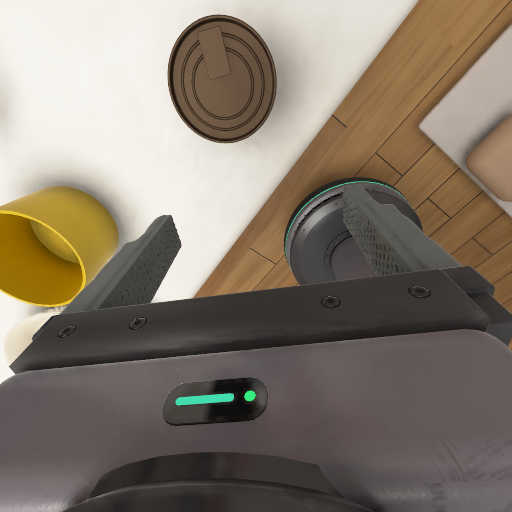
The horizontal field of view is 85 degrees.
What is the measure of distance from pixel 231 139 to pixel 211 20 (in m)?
0.06

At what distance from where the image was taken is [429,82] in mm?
858

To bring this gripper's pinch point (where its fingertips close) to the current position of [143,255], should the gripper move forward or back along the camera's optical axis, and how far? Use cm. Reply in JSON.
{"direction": "back", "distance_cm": 4.3}

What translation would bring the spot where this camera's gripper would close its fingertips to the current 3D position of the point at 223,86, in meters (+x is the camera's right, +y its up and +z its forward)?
(-0.022, 0.082, -0.008)

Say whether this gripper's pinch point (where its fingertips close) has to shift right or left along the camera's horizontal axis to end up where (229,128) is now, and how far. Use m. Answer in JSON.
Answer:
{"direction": "left", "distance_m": 0.019}

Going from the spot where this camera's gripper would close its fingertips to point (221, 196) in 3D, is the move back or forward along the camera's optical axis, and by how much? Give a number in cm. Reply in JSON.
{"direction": "forward", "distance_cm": 12.8}

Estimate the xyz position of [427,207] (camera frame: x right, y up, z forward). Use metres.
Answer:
(0.654, 0.185, 1.063)

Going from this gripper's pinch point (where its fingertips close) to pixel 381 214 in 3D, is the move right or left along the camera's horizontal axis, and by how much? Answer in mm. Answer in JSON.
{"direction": "right", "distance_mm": 57}

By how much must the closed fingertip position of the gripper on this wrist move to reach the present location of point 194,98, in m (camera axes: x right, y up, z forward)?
(-0.041, 0.077, -0.004)

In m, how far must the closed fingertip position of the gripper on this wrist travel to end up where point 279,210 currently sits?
0.92

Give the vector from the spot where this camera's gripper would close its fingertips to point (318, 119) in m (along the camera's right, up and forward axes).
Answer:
(0.060, 0.108, 0.088)

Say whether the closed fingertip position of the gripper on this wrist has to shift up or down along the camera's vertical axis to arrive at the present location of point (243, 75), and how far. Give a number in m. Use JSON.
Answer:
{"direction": "up", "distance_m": 0.087}

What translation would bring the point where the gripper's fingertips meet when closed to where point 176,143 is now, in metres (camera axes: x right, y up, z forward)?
(-0.082, 0.090, 0.101)

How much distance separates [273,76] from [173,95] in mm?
64

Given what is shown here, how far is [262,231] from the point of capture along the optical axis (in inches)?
44.50

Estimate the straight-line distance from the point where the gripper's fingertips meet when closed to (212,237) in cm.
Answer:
16.4

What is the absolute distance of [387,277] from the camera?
0.07 m

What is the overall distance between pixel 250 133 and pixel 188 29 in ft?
0.21

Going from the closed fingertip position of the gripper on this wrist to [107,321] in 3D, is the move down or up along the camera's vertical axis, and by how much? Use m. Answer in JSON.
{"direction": "down", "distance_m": 0.043}

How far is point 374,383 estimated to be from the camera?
0.05 metres
